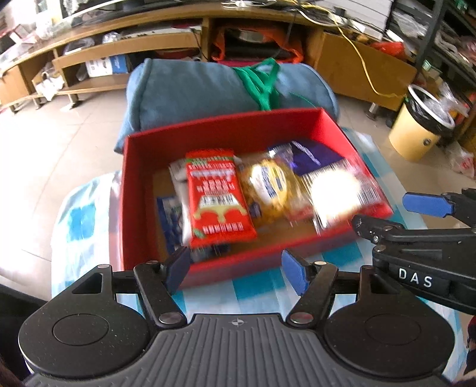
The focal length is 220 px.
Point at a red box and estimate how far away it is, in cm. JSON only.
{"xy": [225, 131], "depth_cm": 28.5}
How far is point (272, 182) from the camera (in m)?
0.25
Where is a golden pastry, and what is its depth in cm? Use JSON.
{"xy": [272, 190], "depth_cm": 24.5}
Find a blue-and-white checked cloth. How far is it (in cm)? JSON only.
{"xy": [258, 287], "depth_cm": 23.0}
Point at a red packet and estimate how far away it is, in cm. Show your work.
Position in the image: (215, 196)
Opposite edges: (188, 200), (242, 193)
Apparent size = sqrt((242 - 188)^2 + (200 - 193)^2) = 54 px
Actual size: about 5.7 cm
Depth = focal length * actual size / apparent size = 220 * 5.7 / 54 = 23.2 cm
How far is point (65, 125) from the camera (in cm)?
76.8
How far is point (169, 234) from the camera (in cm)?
24.4
